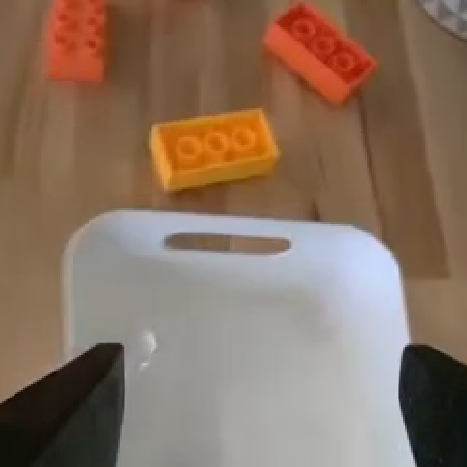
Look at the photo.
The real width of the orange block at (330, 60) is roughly 3.8cm.
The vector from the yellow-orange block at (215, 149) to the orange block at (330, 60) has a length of 9.8cm.
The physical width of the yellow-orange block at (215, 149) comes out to 3.6cm.
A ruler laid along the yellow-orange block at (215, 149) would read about 6.7cm.
